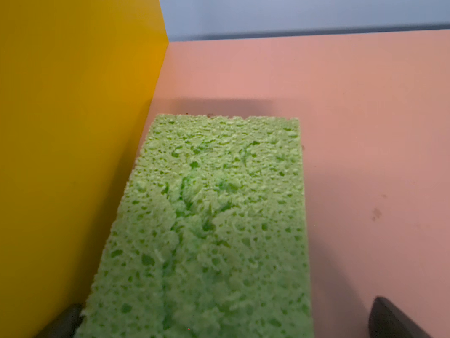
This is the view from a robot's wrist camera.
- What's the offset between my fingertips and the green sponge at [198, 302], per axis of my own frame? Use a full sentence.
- In the tool frame, the green sponge is offset from the fingertips by 7 mm left, 15 mm up and 7 mm back.
